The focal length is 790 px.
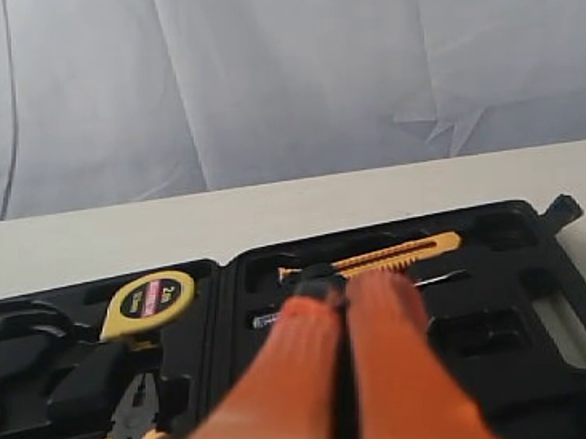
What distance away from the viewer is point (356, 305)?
107 mm

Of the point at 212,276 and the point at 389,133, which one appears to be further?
the point at 389,133

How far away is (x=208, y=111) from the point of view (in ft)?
2.53

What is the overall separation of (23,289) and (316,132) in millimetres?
294

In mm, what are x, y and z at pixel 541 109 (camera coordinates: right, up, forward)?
(232, 101, 718)

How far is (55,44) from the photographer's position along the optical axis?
0.75 metres

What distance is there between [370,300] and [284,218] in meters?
0.55

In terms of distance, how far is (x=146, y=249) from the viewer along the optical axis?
0.66 meters

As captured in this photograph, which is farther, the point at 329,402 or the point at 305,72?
the point at 305,72

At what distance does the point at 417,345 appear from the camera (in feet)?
0.32

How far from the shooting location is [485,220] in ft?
1.75

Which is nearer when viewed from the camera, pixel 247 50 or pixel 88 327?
pixel 88 327

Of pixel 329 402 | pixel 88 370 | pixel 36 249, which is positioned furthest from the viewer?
pixel 36 249

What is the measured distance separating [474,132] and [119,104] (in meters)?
0.35

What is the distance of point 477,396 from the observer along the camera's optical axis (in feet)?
1.33

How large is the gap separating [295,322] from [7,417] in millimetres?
417

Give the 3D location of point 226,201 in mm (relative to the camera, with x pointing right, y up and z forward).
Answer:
(-59, 17, 707)

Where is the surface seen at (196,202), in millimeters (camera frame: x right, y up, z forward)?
(-86, 16, 716)

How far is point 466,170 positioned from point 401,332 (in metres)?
0.58

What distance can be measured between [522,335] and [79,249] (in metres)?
0.39

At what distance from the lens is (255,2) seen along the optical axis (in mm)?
704

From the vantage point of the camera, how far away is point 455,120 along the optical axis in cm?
73.5

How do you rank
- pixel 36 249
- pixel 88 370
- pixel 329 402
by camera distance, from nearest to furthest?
1. pixel 329 402
2. pixel 88 370
3. pixel 36 249
